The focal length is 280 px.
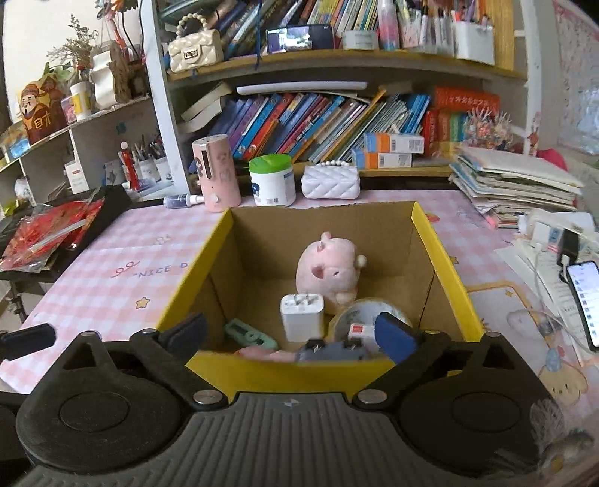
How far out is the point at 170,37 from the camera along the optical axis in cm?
51.5

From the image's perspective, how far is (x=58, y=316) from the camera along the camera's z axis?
1.235ft

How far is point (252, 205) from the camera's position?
0.643 metres

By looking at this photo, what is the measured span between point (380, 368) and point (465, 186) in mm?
506

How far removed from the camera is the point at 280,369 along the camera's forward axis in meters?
0.166

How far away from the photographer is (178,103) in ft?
2.071

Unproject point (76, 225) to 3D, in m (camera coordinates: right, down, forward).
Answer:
(-0.532, -0.059, 0.553)

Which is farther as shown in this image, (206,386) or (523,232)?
(523,232)

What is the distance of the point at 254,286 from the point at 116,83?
0.614 meters

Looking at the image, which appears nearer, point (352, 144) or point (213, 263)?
point (213, 263)

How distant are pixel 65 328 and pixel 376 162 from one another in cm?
75.4

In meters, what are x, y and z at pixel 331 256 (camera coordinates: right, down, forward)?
(0.045, 0.008, 0.288)

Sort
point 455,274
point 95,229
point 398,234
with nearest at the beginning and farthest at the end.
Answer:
point 455,274 < point 398,234 < point 95,229

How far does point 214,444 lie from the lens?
1.63 inches

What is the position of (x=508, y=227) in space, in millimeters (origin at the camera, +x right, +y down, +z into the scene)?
(458, -45, 450)

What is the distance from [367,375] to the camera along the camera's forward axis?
157mm

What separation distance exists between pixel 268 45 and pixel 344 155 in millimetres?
346

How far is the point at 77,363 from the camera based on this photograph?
62 millimetres

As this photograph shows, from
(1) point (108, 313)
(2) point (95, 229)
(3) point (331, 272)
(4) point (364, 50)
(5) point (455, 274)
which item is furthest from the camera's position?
(2) point (95, 229)

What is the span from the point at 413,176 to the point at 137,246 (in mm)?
679

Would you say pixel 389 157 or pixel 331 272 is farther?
pixel 389 157

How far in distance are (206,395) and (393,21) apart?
0.742 metres

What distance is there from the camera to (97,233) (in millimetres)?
622
